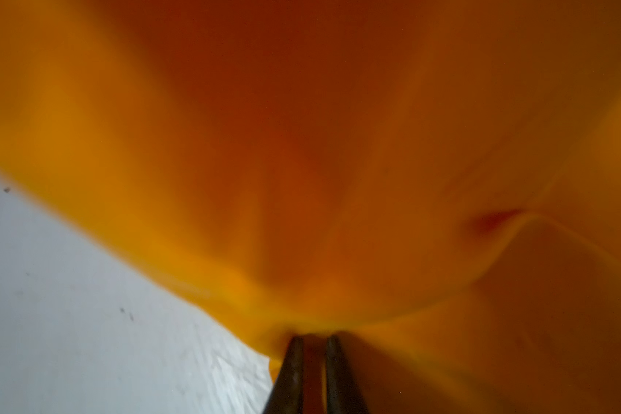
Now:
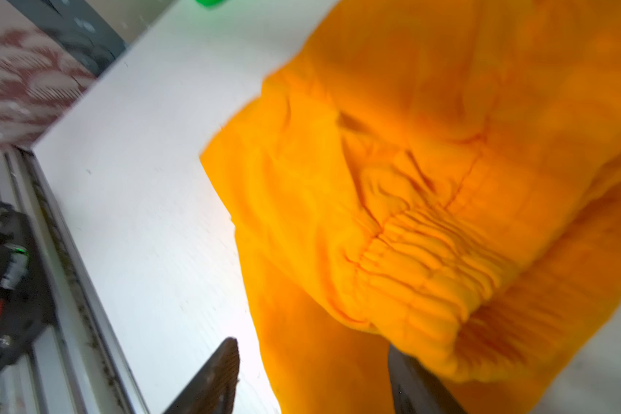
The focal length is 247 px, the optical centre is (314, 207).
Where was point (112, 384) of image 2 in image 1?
out of view
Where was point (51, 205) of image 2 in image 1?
out of view
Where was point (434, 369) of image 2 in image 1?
moved
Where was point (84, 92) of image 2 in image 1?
out of view
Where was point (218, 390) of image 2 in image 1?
on the gripper
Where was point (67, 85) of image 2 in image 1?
out of view
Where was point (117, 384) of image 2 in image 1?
out of view
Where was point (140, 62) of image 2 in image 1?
out of view
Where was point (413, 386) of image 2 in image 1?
on the gripper
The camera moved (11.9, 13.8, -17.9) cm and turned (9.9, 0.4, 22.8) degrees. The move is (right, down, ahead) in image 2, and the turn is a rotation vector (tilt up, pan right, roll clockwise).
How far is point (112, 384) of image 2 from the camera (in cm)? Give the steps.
Same point in image 1: out of view, so can't triangulate
Depth ≈ 19.4 cm
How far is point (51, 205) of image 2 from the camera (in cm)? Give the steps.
Same point in image 1: out of view, so can't triangulate
Depth ≈ 33.4 cm
